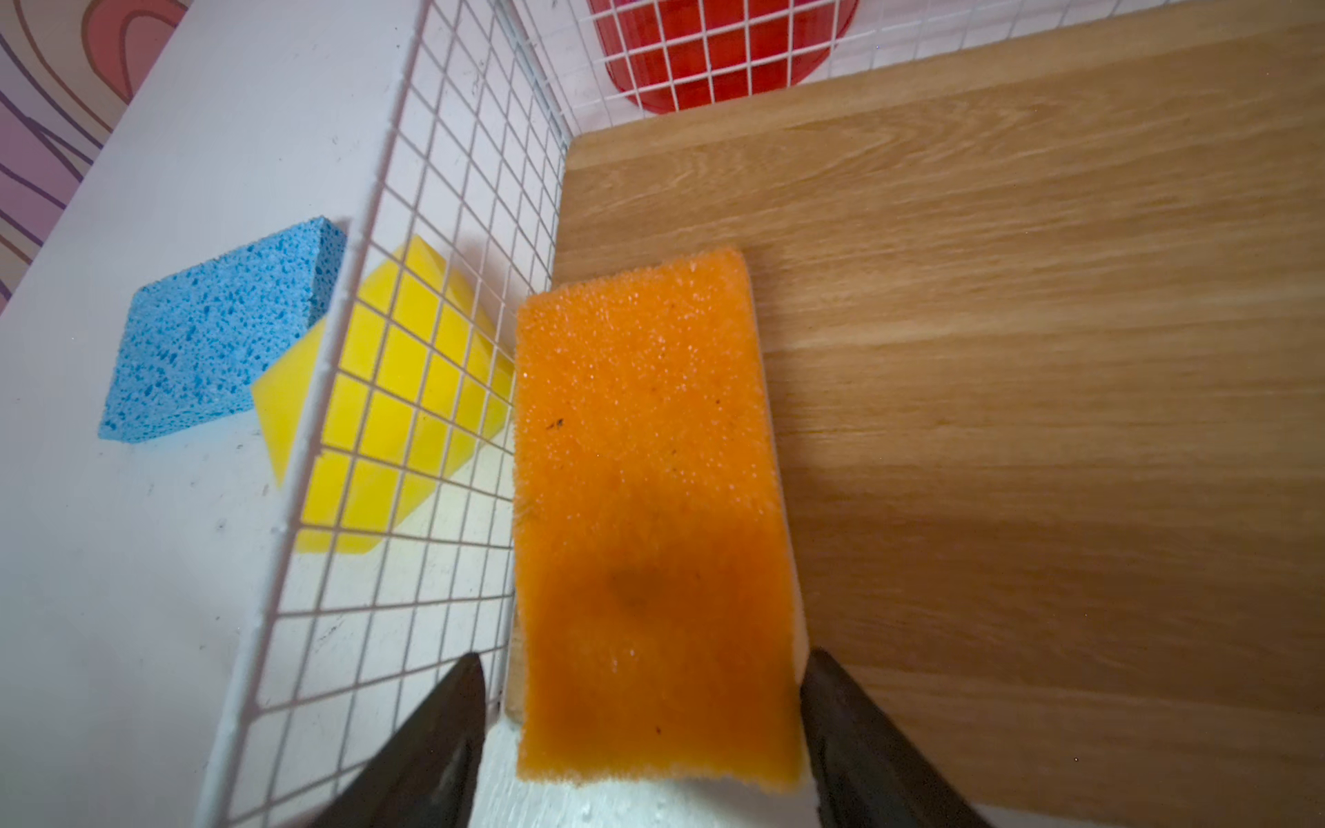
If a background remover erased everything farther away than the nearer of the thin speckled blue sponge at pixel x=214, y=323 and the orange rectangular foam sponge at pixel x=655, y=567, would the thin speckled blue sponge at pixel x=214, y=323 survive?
no
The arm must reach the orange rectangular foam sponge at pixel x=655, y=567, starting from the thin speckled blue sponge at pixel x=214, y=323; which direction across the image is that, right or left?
right
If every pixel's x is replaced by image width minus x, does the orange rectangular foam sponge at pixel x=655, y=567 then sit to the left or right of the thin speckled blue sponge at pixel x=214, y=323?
left
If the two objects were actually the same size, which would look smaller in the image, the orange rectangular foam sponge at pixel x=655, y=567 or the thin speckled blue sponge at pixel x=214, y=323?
the thin speckled blue sponge
